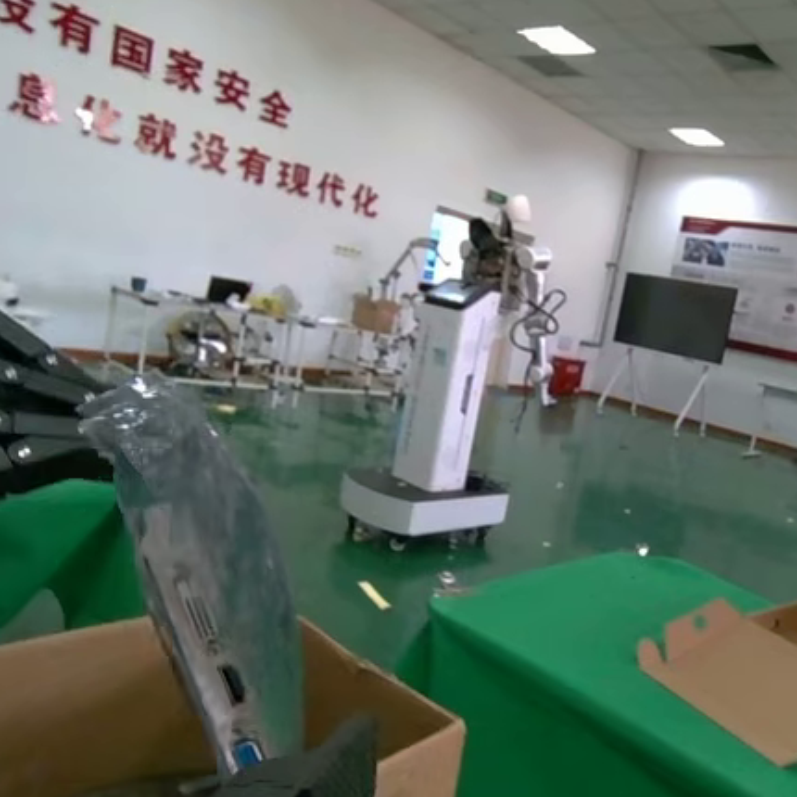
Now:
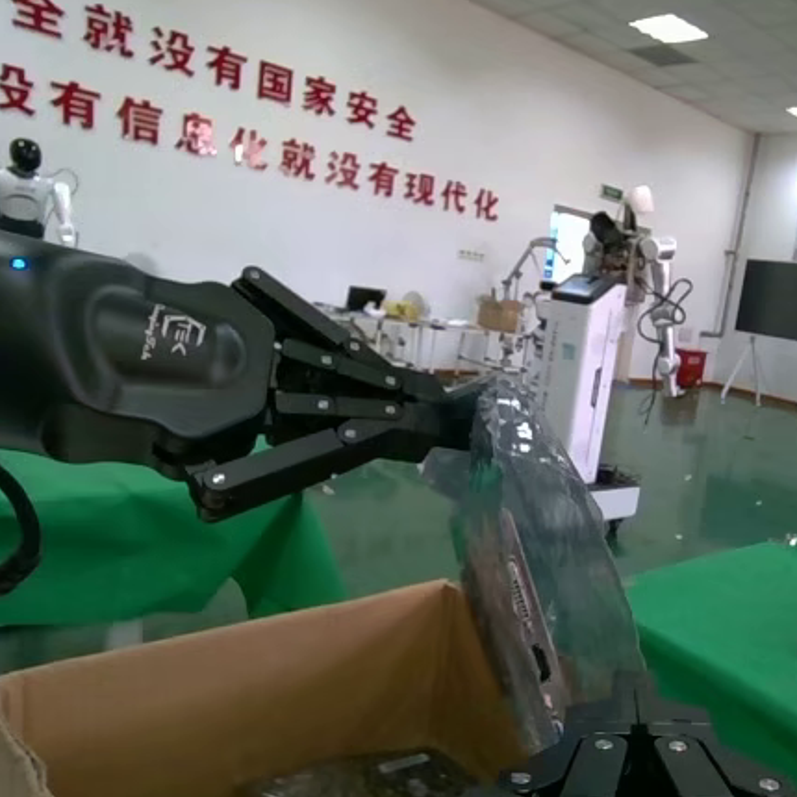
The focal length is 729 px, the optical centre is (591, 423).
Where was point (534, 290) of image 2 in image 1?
[412, 291]
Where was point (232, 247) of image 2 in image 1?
[74, 226]
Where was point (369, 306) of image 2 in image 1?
[233, 299]
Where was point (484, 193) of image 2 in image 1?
[364, 188]
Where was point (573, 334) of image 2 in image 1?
[445, 339]
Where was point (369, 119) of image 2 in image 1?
[240, 101]
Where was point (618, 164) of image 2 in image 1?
[504, 169]
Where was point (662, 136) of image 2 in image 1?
[548, 145]
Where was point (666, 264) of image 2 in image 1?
[541, 274]
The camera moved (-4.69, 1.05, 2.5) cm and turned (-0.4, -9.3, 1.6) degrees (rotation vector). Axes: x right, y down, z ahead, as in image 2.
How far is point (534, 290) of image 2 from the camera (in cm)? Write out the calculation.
Same point in image 1: (412, 291)
Lens distortion: small
Without the rotation = (412, 291) rotated by (0.4, 9.3, -1.6) degrees = (530, 293)
Shift in x = 530 - 534 = -4 px, too small to triangulate
Depth ≈ 720.1 cm
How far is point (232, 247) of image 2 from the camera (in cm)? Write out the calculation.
Same point in image 1: (74, 226)
Lens distortion: too large to triangulate
Depth ≈ 557.4 cm
